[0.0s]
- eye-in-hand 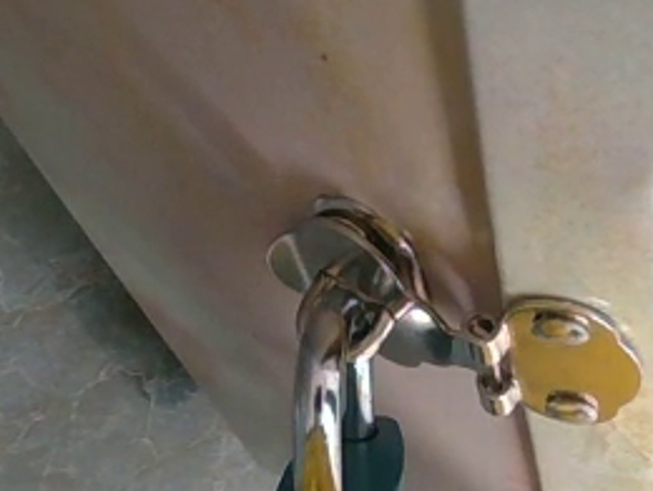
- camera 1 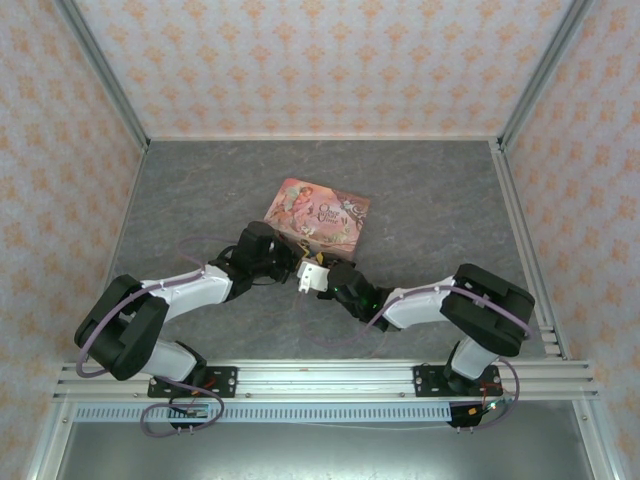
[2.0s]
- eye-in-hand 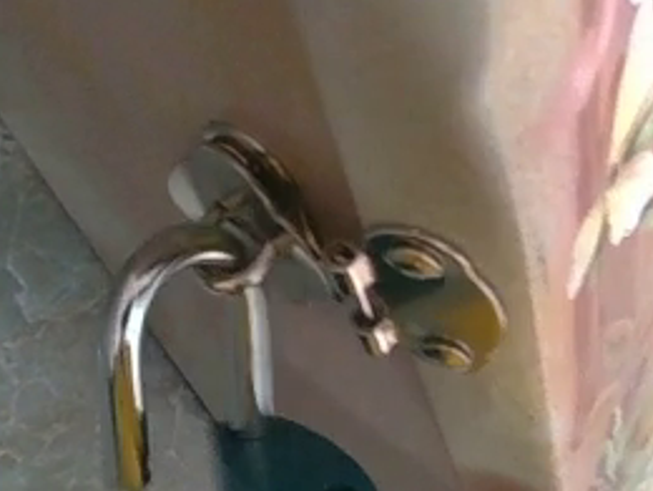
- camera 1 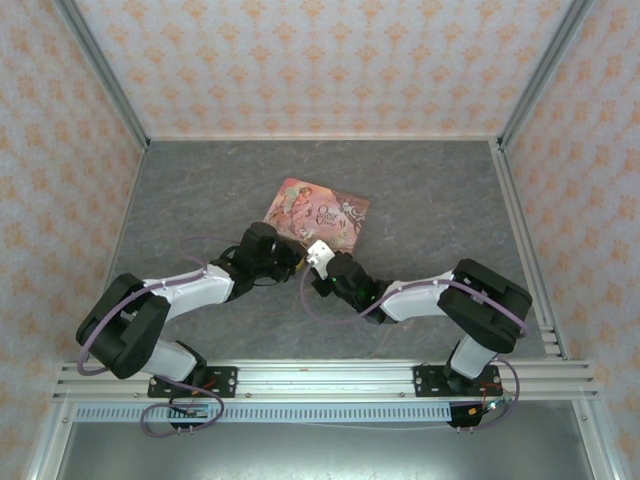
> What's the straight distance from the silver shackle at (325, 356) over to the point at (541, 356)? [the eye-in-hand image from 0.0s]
1.9 cm
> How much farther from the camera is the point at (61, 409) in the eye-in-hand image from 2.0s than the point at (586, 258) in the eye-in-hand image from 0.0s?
9.2 cm
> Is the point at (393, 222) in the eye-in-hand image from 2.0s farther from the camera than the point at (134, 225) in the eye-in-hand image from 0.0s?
no
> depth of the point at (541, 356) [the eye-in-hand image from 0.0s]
8.7 cm
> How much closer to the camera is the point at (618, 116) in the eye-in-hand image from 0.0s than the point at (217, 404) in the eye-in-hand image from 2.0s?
12.2 cm
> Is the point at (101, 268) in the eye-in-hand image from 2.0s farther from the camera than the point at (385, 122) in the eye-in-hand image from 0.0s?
yes
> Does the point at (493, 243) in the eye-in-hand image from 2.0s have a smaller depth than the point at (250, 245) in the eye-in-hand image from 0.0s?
yes
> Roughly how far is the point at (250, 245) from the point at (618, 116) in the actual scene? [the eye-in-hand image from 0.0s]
5.8 cm
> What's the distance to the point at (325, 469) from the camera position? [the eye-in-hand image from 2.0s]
9.6 cm
